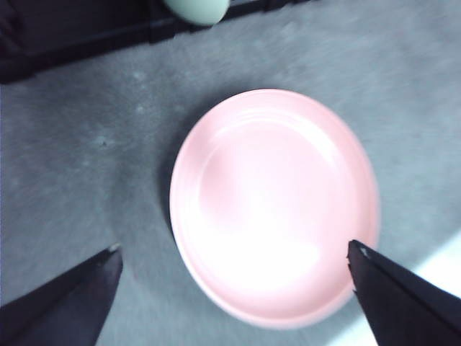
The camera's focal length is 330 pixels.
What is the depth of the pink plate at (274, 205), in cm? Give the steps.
Actual span ≈ 20.1 cm
Opposite edges: (274, 89), (274, 327)
Span in the image = 327 - 89 = 238 px
Distance from the camera = focal length * actual span / span in the image = 330 * 20.1 / 238 = 27.9 cm
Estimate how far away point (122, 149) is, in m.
0.279
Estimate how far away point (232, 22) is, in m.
0.338
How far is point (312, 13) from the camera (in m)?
0.377
